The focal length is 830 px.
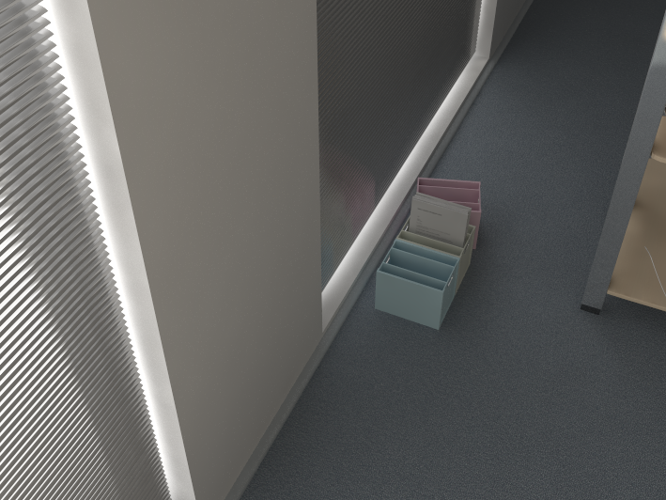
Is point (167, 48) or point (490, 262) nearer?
point (167, 48)

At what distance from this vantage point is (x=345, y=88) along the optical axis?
260 centimetres

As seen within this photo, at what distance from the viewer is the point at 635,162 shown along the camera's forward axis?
2559mm

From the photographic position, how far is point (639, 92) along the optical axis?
407 cm

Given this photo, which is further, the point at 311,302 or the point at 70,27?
the point at 311,302

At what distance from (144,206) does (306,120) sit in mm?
735

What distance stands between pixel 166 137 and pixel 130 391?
62cm

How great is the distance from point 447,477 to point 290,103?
125cm

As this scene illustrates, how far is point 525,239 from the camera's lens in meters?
3.32

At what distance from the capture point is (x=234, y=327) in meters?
2.16

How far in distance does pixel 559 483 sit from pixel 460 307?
74 centimetres

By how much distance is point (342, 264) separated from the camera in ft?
10.3

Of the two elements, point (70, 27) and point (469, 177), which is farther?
point (469, 177)

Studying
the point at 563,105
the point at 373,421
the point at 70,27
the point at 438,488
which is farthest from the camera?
the point at 563,105

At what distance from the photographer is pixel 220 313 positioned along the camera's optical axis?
205cm

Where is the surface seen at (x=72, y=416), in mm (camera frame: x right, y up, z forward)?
(-524, -335, 1686)

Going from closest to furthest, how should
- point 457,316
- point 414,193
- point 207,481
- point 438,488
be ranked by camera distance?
point 207,481
point 438,488
point 457,316
point 414,193

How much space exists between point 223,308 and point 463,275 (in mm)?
1339

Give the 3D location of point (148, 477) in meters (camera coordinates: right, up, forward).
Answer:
(-0.46, -0.57, 2.10)

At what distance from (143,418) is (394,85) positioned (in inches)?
64.9

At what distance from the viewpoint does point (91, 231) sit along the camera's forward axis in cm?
155

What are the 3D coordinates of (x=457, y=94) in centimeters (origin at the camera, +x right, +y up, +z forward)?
(60, 75, 398)

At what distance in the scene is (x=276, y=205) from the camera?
2.18m
